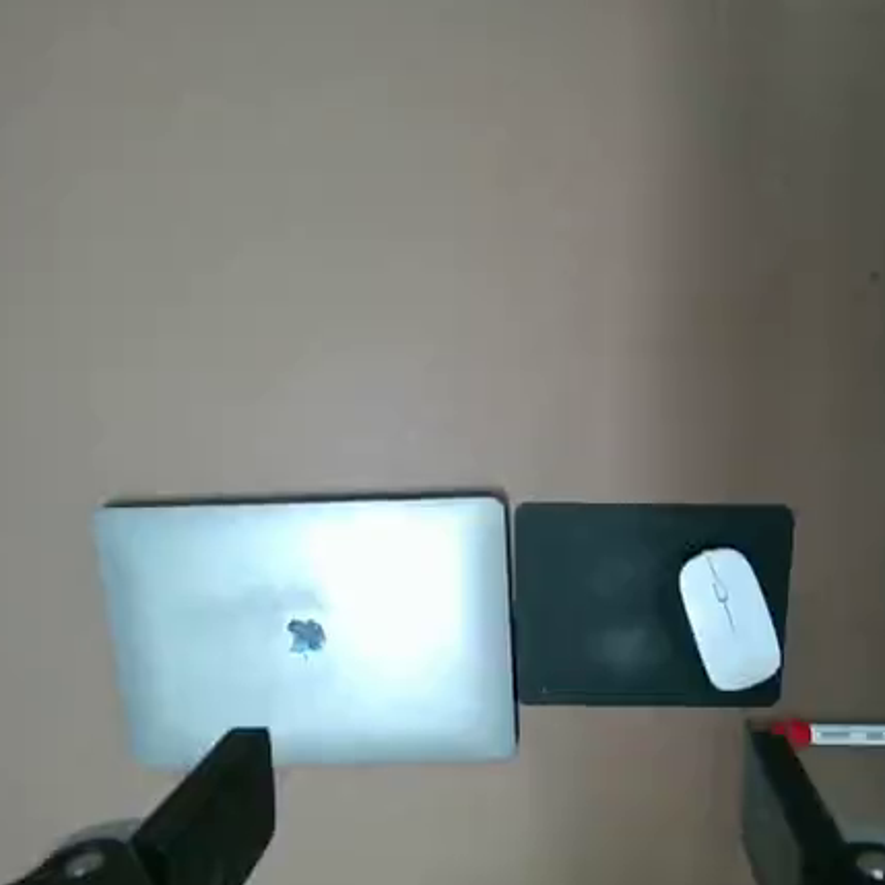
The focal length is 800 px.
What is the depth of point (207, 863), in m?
0.115
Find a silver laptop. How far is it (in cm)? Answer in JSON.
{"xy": [343, 626], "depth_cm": 60.7}
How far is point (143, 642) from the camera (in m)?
0.612
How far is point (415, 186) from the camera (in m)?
0.551
